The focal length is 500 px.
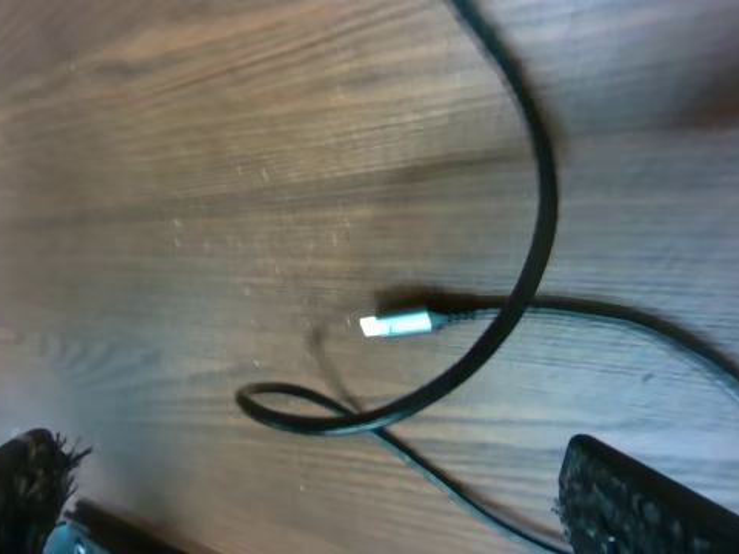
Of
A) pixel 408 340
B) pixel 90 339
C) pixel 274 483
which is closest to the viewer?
pixel 408 340

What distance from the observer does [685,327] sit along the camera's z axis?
154 millimetres

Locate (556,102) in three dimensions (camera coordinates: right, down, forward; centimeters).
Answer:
(5.2, -4.9, 14.4)

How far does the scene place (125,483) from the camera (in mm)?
405

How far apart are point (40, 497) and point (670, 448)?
0.592 feet

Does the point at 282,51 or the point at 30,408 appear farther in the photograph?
the point at 30,408

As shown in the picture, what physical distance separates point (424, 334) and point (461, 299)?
0.077 ft

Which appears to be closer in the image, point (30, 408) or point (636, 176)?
point (636, 176)

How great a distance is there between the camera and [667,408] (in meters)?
0.17

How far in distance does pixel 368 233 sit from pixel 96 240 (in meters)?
0.18

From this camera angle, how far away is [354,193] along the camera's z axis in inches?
7.30

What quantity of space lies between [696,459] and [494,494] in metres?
0.08

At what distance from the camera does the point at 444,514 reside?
236 mm

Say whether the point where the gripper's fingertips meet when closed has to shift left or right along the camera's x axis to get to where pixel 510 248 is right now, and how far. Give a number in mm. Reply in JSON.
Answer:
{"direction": "right", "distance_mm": 55}

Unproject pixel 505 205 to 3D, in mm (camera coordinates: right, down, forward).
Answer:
(43, -23, 163)

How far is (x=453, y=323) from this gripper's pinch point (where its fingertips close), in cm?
10.5

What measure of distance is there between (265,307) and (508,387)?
0.369ft

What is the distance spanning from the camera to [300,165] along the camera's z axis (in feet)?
0.63

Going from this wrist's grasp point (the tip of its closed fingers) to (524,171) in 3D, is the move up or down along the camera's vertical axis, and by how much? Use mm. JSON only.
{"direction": "up", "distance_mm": 66}

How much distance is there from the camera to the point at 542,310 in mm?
172

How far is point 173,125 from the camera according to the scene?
0.697ft

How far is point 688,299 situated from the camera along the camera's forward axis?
151 millimetres

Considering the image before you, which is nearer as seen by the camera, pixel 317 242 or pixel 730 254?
pixel 730 254

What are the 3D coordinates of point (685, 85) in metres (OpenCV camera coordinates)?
(0.078, -0.047, 0.130)

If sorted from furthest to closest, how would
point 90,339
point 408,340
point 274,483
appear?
1. point 90,339
2. point 274,483
3. point 408,340

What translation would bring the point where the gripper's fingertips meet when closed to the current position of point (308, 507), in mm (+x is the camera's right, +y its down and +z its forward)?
(-26, 99, 192)

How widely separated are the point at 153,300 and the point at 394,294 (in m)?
0.15
